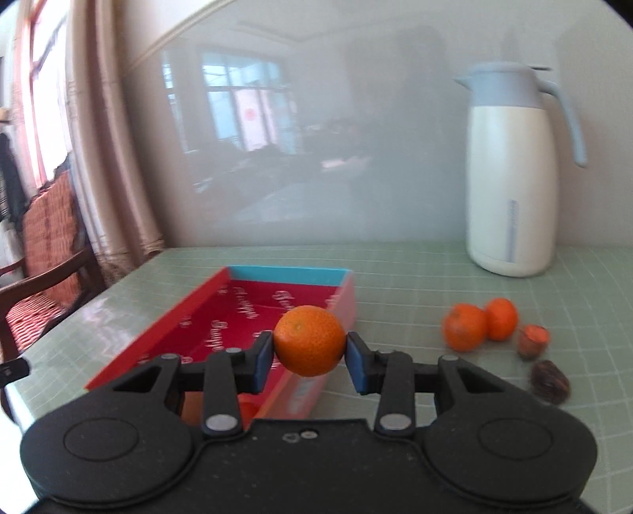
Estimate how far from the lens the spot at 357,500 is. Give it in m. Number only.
0.036

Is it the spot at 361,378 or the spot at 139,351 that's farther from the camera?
spot at 139,351

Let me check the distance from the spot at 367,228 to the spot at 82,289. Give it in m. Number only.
0.861

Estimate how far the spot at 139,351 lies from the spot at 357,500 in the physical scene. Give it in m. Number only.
0.270

